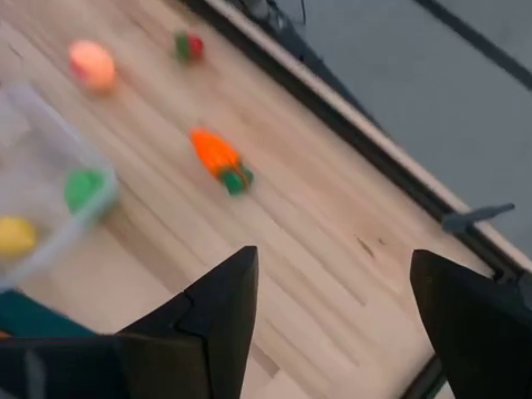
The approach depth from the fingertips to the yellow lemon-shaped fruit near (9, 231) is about 24.9 centimetres.
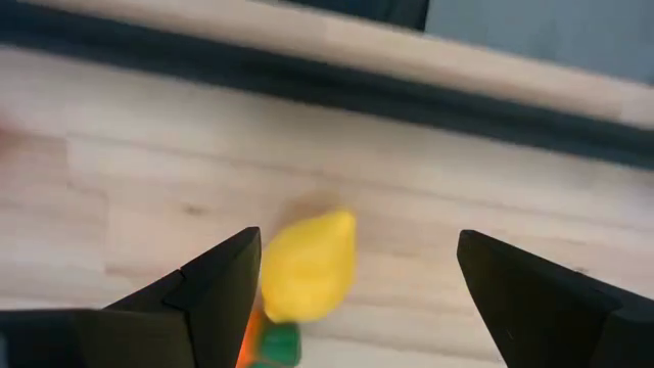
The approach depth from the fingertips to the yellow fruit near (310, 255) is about 3.2 centimetres.
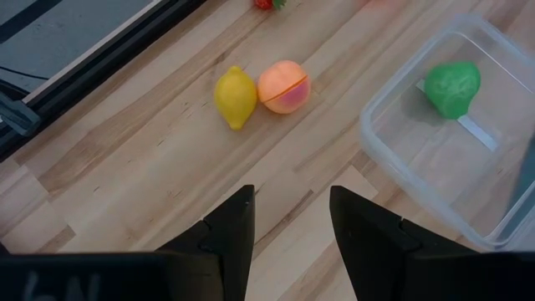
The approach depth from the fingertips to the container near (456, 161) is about 18.4 centimetres.
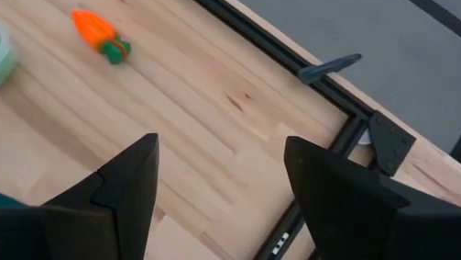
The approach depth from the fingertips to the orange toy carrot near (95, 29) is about 29.3 centimetres.
